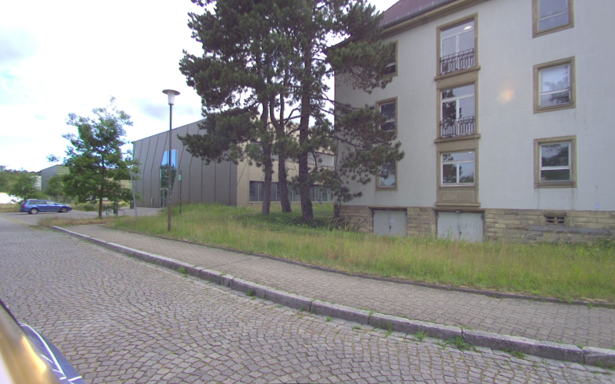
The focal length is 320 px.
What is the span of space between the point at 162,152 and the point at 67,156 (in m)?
23.1

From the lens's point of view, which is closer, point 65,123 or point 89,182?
point 89,182

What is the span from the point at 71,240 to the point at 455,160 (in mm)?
18323

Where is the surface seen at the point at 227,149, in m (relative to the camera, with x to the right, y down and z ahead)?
(-3.83, -2.04, 16.29)

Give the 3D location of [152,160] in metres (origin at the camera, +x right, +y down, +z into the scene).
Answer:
(-20.84, -4.06, 44.48)

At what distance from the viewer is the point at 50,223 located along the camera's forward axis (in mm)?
18292

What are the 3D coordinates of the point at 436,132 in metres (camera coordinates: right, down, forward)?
(7.57, -3.21, 18.09)

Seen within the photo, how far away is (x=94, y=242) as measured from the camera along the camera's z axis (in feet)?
38.2

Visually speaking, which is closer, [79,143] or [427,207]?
[427,207]

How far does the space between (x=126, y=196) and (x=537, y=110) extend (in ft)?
77.4

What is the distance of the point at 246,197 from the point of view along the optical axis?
31.8 m

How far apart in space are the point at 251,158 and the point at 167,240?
15.9 feet

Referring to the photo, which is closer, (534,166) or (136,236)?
(136,236)

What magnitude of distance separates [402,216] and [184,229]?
43.5 ft

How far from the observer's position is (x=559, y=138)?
14.4 meters

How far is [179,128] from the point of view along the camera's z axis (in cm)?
3953

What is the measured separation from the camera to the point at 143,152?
154 ft

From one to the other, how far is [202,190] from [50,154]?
55.7ft

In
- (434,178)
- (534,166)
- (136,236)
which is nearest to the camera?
(136,236)

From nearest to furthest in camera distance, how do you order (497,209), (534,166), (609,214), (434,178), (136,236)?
(136,236), (609,214), (534,166), (497,209), (434,178)

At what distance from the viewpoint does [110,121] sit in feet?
64.9

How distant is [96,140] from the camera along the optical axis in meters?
20.7

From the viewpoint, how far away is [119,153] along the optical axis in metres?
19.6
